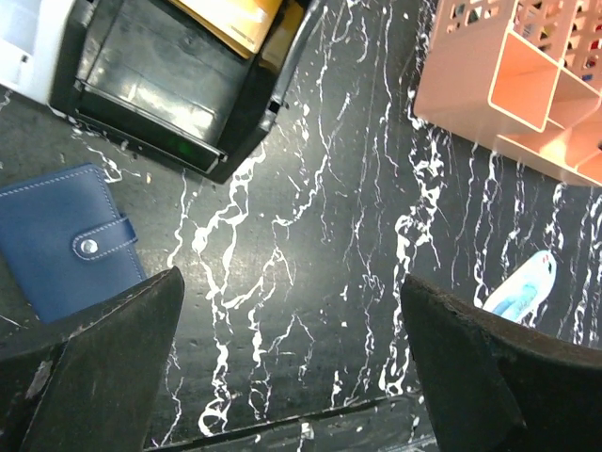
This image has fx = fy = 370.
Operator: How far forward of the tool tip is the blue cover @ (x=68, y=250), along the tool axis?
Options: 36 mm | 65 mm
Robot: 65 mm
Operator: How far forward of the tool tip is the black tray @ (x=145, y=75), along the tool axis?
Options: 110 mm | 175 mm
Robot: 175 mm
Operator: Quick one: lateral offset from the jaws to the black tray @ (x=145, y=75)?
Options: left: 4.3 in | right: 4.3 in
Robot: left: 4.3 in
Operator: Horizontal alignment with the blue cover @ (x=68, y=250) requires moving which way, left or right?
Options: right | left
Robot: left
